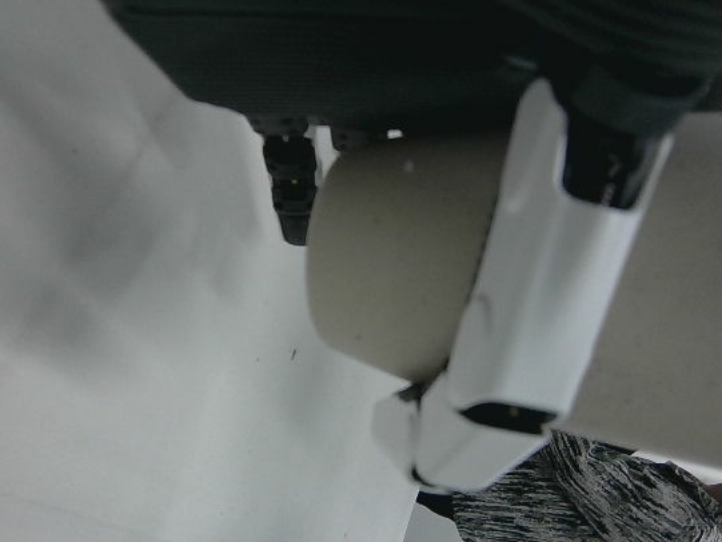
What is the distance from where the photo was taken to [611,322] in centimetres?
8.8

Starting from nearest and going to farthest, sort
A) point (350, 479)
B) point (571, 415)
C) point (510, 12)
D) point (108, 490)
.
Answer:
point (510, 12)
point (571, 415)
point (108, 490)
point (350, 479)

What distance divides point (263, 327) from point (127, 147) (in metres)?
0.16

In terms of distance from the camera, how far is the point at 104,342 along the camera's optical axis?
21.4cm

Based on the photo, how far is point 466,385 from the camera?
8.6 cm

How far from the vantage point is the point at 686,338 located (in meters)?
0.09

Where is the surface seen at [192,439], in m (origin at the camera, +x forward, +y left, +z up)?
(0.293, 0.080, -0.081)

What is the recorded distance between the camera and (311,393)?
446 mm

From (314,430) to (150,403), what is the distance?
0.792ft

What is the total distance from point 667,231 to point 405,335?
0.04 metres

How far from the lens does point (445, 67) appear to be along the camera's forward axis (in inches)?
3.15

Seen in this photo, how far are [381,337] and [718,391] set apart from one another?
0.05 m

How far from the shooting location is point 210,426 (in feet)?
1.00

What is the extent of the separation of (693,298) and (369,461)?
65.7cm

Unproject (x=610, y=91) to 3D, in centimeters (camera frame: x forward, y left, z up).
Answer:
(6.8, -2.7, 2.0)

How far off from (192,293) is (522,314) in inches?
8.03

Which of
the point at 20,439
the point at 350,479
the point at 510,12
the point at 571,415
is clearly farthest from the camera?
the point at 350,479

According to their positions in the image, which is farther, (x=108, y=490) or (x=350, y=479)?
(x=350, y=479)

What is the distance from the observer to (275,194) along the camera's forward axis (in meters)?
0.17

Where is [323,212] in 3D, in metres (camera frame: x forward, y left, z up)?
(0.112, 0.007, 0.011)

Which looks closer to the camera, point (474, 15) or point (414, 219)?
point (474, 15)

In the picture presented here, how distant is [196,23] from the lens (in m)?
0.08

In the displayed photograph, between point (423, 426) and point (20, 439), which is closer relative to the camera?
point (423, 426)
